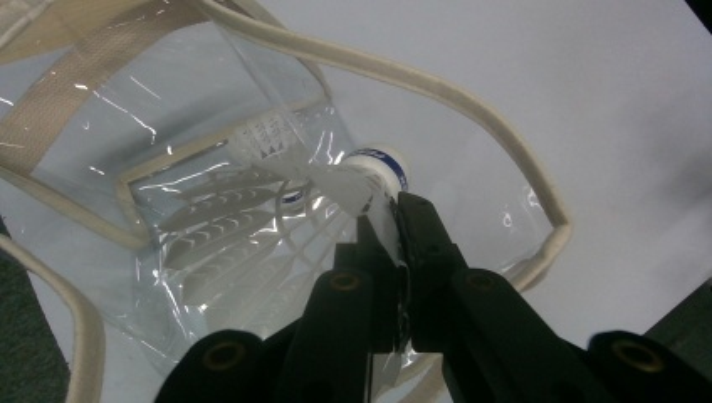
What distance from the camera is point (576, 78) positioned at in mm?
427

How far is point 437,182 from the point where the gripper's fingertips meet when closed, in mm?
261

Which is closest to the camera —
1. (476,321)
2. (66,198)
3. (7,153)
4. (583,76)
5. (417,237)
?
(476,321)

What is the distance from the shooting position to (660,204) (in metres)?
0.407

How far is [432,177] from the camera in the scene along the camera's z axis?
1.193ft

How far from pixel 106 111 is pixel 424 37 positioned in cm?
32.2

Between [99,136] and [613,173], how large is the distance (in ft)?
1.706

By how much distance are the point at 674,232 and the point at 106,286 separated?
56.6 centimetres

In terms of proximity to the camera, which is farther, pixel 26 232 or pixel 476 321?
pixel 26 232

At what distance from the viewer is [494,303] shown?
6.5 cm

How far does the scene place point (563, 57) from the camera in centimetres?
43.0

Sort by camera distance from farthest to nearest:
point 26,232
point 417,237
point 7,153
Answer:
point 26,232 → point 7,153 → point 417,237

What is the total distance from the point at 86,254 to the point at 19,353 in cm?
86.1

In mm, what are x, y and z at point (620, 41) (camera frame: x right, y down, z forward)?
(330, -201, 452)

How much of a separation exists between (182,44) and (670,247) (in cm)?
55.2

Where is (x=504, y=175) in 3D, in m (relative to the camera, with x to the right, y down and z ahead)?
(0.154, -0.027, 0.379)

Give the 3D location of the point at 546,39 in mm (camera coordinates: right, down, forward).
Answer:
(227, -194, 432)

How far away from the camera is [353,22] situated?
1.270 feet

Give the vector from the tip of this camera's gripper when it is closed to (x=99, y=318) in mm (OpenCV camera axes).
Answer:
(-101, 34, 14)

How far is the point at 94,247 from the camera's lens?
0.964 ft

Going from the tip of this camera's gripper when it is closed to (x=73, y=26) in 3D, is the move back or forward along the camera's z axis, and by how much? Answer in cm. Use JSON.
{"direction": "forward", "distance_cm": 9.5}

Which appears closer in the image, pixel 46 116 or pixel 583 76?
pixel 46 116

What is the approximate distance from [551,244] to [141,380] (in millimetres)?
310

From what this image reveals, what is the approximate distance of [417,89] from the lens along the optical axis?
0.167 m

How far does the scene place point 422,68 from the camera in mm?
390

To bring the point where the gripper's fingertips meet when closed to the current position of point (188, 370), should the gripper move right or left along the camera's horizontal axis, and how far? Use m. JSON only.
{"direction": "left", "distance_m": 0.035}

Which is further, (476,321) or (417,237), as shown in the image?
(417,237)
